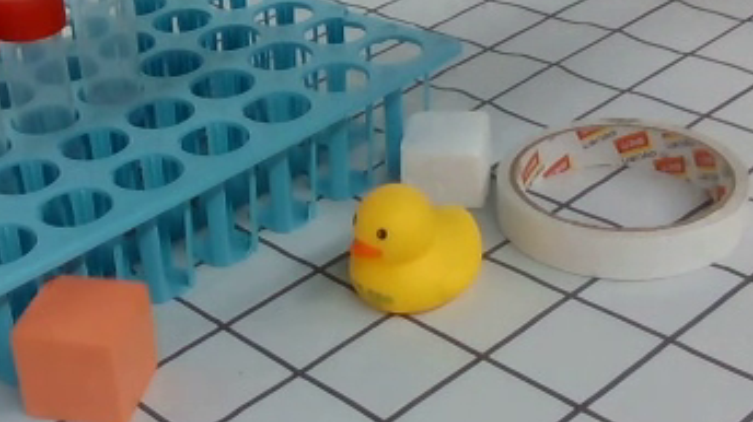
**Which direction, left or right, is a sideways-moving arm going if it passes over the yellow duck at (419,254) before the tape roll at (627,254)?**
right

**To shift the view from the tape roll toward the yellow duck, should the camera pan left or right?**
left

